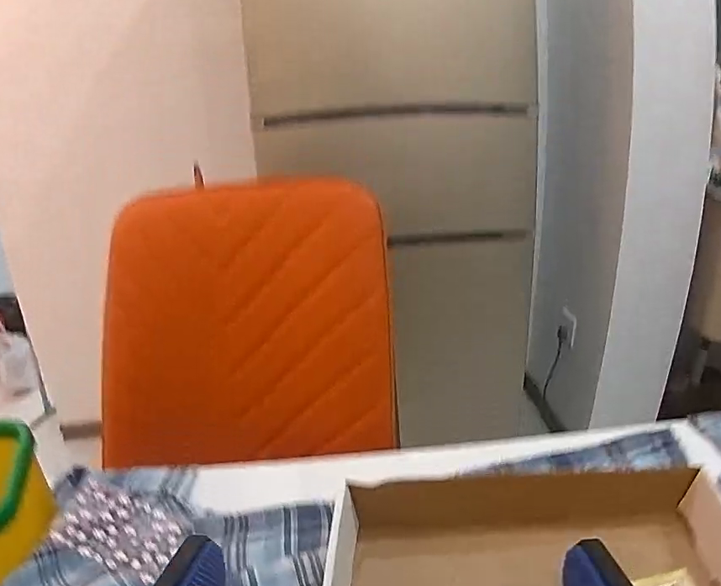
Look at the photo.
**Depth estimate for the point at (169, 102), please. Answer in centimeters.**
129.0 centimeters.

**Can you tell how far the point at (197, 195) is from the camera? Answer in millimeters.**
553 millimeters.

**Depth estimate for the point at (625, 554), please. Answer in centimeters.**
25.7 centimeters.

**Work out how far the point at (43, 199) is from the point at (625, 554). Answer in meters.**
1.622 meters.

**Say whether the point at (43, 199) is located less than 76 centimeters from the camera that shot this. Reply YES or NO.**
NO.

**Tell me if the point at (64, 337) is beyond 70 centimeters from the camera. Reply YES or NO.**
YES.

